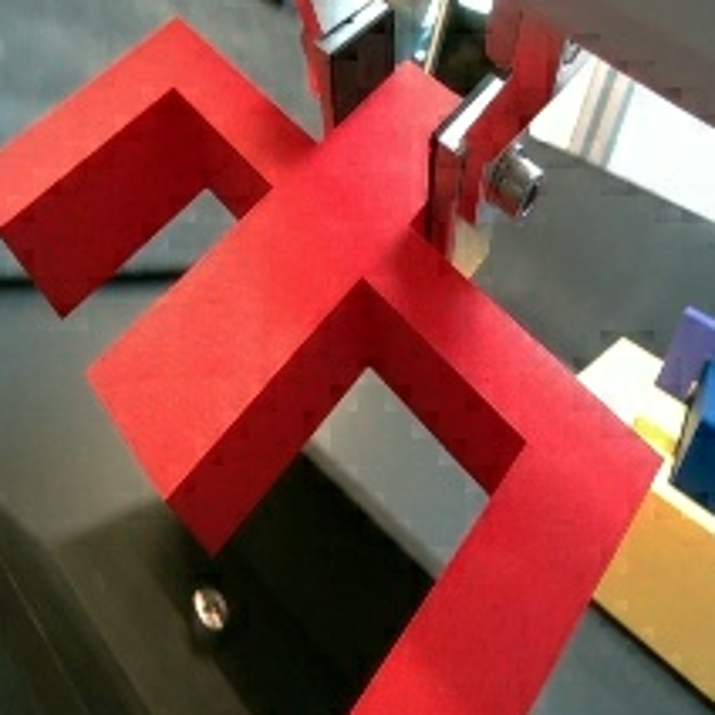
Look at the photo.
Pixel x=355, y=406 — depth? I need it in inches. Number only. 12.3
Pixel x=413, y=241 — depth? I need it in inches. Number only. 4.5
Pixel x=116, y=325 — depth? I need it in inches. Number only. 11.4
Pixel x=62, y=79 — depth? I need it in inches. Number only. 12.4
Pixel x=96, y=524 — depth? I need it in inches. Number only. 7.3
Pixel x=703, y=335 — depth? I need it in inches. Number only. 13.3
